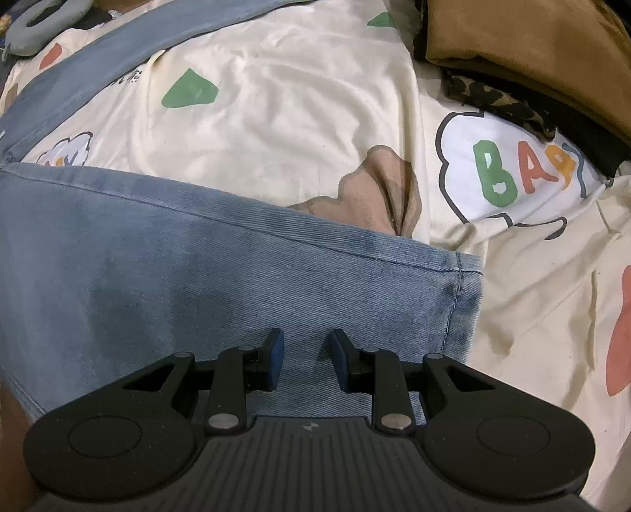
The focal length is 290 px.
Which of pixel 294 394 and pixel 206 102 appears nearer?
pixel 294 394

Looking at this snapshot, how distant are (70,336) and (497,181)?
0.339 meters

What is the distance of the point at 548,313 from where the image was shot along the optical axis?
0.137 m

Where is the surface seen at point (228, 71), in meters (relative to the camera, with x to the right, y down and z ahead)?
(-0.079, -0.184, 0.219)

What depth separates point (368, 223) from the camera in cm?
16.3

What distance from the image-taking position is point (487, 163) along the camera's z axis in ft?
0.537

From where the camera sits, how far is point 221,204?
0.174 metres

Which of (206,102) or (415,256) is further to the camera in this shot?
(206,102)

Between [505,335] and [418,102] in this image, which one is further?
[418,102]

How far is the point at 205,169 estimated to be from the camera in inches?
7.35

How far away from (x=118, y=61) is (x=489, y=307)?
0.516m

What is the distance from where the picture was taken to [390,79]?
181mm

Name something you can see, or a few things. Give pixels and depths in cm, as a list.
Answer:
- printed sheet (284, 117): 18.9 cm

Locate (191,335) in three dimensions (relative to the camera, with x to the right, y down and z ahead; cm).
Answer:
(-7.3, 4.0, 16.0)

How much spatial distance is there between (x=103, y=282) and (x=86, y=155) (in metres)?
0.158

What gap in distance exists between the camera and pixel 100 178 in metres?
0.192

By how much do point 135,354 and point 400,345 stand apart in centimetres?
16.6

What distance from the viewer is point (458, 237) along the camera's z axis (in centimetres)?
15.5
